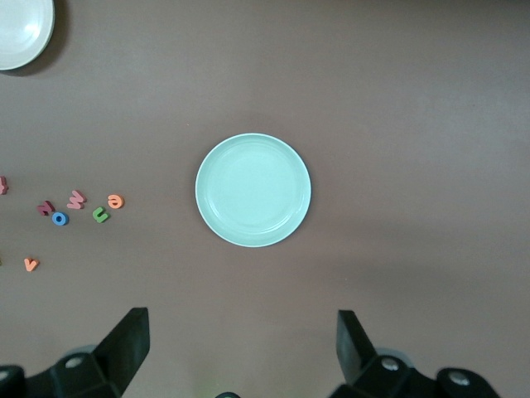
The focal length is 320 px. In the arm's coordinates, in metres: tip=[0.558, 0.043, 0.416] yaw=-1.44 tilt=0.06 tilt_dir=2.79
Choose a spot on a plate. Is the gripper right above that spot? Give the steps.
Plate: pixel (252, 184)
Where the gripper would land: (265, 193)
Gap right in the picture ≈ -0.022 m
Gap up in the picture ≈ 0.017 m
Picture right, in the arm's axes = (cos(yaw), sin(yaw)) = (cos(-1.44), sin(-1.44)) = (0.130, -0.991)
Picture up, in the arm's axes = (-sin(yaw), cos(yaw)) = (0.991, 0.130)
Move = gap right × picture right + gap up × picture up = -0.022 × (0.130, -0.991) + 0.017 × (0.991, 0.130) = (0.014, 0.024) m
Target = tip + move = (0.558, 0.043) + (0.014, 0.024) = (0.572, 0.067) m
Length of the move = √(0.014² + 0.024²) = 0.028 m
Lined up (within 0.02 m)? 0.028 ≥ 0.02, so no
